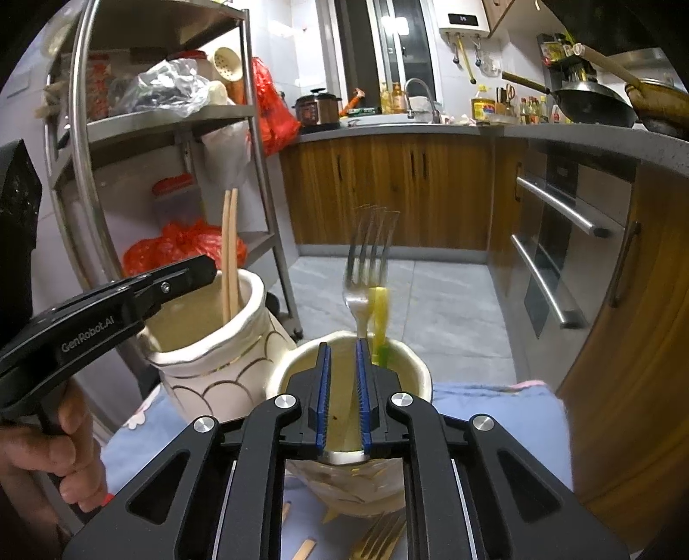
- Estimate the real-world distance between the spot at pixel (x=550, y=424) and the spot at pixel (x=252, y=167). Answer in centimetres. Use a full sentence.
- Going straight from the spot at pixel (x=550, y=424) to the spot at pixel (x=252, y=167) covers 138.6 cm.
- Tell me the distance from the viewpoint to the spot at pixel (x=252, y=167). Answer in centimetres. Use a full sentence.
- The camera is separated from the spot at pixel (x=252, y=167) by 116.2 cm.
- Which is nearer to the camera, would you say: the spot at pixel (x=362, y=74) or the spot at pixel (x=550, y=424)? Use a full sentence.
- Of the spot at pixel (x=362, y=74) and the spot at pixel (x=550, y=424), the shallower in depth is the spot at pixel (x=550, y=424).
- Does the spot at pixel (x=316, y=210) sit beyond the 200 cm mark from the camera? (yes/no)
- no
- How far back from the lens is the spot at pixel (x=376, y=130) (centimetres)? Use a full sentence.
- The photo places the spot at pixel (x=376, y=130) at a depth of 119.6 cm.
